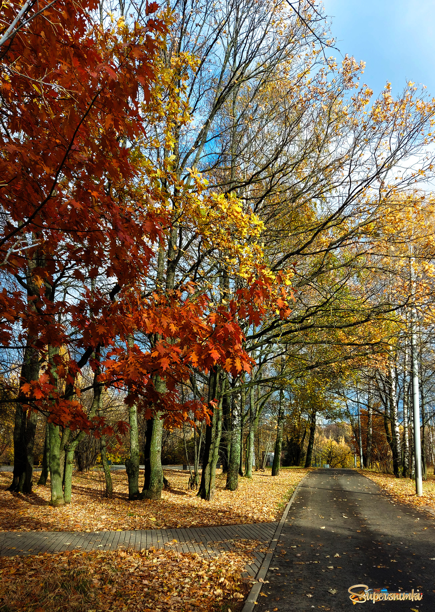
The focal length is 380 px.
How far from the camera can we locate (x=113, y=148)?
3.23 metres

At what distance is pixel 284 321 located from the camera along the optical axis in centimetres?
995

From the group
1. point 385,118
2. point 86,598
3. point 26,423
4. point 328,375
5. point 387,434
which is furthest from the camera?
point 387,434

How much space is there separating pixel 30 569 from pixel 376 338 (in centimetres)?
1161

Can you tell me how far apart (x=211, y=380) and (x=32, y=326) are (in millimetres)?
8970

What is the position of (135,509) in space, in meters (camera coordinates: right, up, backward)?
(-2.22, -5.52, -10.34)

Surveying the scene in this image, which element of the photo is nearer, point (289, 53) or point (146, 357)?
point (146, 357)

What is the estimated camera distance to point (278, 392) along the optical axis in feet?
79.5

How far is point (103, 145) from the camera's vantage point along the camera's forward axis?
311 cm

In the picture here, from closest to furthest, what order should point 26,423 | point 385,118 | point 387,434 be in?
point 385,118
point 26,423
point 387,434

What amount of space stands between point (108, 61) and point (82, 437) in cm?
1073

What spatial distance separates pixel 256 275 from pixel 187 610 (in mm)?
5163

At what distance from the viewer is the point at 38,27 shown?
2342 millimetres

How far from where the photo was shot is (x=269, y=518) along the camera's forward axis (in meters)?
9.99

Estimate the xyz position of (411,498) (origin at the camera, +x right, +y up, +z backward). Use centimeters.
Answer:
(710, -703, -1394)

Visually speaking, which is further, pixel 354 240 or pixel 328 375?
pixel 328 375

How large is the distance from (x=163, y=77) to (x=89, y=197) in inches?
147

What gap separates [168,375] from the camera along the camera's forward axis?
3828mm

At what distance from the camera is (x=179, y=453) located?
96.7ft

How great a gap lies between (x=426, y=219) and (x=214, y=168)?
7.48m

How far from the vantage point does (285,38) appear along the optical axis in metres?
9.42

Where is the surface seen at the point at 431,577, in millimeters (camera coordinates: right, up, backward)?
(3183, -4026, -5660)

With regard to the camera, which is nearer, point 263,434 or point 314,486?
point 314,486
